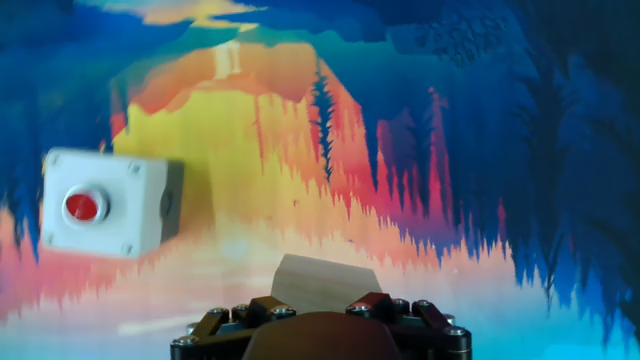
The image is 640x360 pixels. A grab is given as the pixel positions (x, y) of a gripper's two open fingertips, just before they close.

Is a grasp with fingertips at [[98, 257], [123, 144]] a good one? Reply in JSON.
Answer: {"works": true}

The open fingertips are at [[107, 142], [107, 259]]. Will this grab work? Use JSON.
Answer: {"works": true}

